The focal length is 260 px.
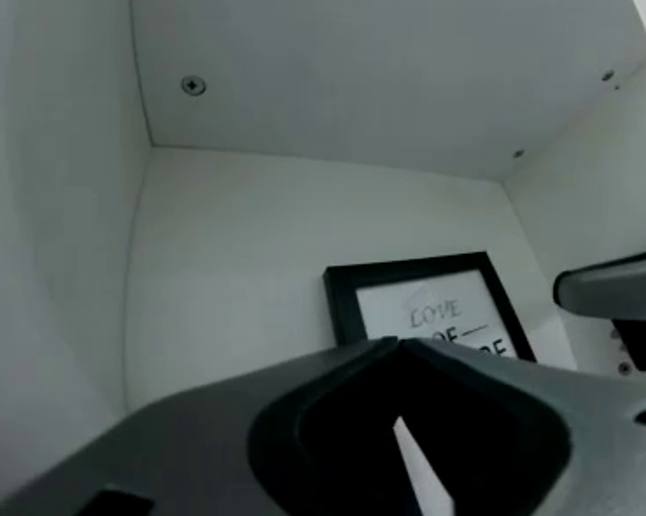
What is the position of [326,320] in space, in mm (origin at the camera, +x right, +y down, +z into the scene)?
(2, 41, 175)

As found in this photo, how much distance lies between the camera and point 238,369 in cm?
15.2

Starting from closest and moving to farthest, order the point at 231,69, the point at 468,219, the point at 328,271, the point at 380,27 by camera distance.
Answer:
the point at 380,27 → the point at 231,69 → the point at 328,271 → the point at 468,219

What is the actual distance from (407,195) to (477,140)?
0.295 ft

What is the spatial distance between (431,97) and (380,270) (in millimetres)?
134

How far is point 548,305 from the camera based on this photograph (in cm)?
23.5

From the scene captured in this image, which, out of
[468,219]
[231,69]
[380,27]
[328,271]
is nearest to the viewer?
[380,27]

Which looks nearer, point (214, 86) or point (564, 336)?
point (214, 86)

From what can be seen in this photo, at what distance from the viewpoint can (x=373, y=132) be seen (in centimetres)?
18.9

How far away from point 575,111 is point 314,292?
306 mm

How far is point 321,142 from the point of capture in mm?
194

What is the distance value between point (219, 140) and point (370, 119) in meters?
0.110

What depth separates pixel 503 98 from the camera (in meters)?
0.155

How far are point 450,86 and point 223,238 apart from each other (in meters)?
0.188

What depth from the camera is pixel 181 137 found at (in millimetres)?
169

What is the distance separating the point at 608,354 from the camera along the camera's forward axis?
183mm

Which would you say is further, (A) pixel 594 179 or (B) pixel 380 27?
(A) pixel 594 179

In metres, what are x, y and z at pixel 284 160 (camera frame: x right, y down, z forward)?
(-0.033, -0.076, 0.203)

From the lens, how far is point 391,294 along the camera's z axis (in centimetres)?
18.6

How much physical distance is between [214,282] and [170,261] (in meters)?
0.029

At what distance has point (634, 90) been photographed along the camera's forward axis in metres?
0.107

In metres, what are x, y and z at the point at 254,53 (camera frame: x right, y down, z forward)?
(-0.044, -0.108, 0.121)

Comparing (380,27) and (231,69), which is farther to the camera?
(231,69)
